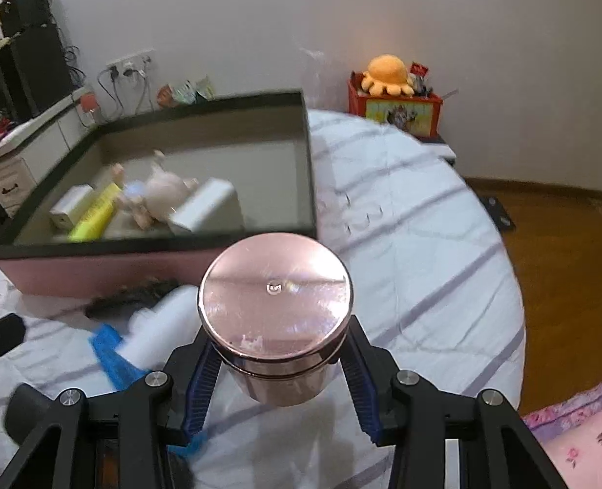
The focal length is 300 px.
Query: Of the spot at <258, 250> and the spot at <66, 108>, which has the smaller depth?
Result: The spot at <258, 250>
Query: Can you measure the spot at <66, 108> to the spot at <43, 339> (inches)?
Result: 47.8 inches
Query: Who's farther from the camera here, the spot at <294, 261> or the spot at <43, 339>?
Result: The spot at <43, 339>
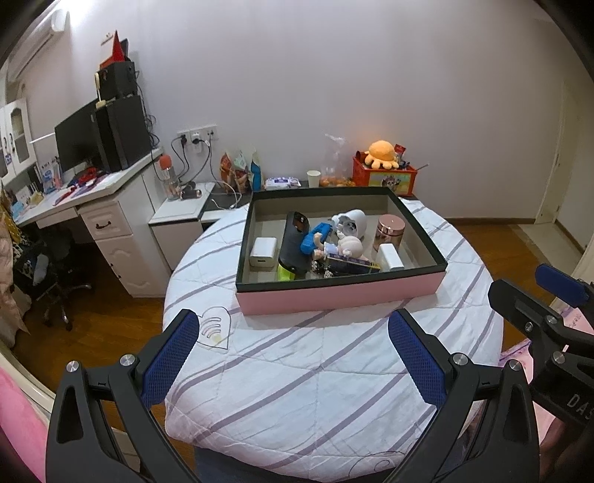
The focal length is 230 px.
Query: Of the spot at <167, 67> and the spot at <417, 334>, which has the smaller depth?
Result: The spot at <417, 334>
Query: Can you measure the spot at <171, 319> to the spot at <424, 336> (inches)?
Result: 12.2 inches
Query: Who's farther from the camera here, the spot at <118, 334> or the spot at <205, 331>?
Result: The spot at <118, 334>
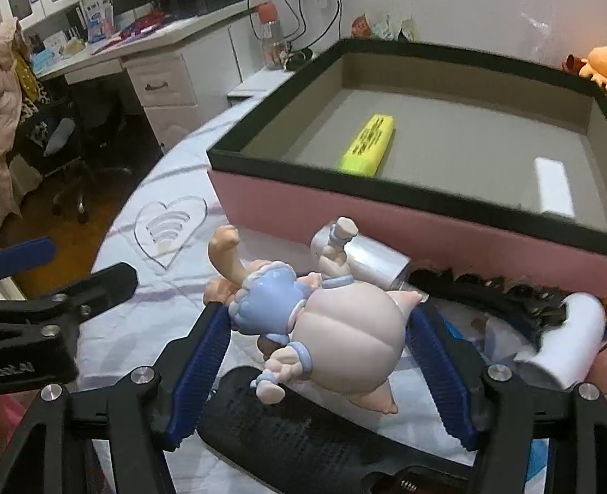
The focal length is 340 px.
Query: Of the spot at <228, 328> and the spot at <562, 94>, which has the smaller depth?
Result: The spot at <228, 328>
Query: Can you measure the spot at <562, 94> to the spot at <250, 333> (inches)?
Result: 13.7 inches
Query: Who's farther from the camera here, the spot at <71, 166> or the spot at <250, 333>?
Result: The spot at <71, 166>
